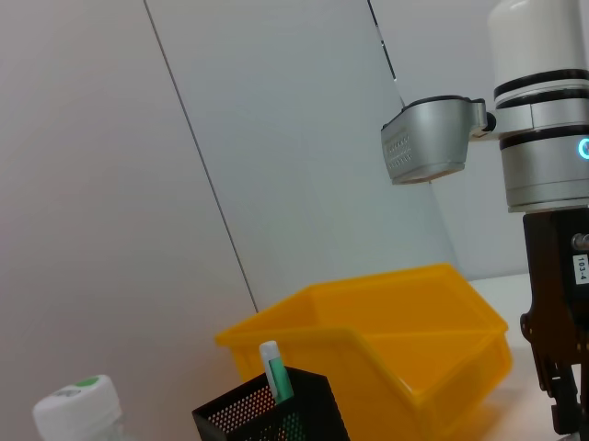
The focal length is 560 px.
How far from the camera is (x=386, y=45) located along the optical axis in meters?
0.89

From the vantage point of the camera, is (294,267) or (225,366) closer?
(225,366)

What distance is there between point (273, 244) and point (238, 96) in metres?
0.19

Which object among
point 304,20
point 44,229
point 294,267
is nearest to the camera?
point 44,229

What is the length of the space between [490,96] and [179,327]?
1.781ft

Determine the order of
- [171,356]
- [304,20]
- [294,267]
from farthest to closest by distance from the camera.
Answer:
[304,20], [294,267], [171,356]

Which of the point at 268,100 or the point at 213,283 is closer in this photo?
the point at 213,283

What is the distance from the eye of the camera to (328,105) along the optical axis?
79.1 cm

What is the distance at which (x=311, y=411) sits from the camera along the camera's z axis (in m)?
0.34

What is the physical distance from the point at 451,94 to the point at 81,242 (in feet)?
1.94

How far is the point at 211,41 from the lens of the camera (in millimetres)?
679

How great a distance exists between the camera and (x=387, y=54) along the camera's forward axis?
0.90m

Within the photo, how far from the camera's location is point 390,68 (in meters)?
0.90

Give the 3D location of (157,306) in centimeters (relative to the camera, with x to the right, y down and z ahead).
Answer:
(-13.2, 8.5, 56.9)

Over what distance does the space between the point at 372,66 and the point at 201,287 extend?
0.47 metres

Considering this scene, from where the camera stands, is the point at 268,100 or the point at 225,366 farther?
the point at 268,100

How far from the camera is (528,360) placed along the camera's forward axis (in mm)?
545

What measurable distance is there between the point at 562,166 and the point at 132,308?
410 millimetres

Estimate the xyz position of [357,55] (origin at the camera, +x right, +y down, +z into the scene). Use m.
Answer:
(0.105, -0.254, 0.853)

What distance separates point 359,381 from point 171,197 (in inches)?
11.58

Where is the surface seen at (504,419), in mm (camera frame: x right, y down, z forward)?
(173, 157, 452)

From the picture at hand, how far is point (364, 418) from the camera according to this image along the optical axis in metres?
0.43

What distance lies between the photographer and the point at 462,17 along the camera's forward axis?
80.2 cm
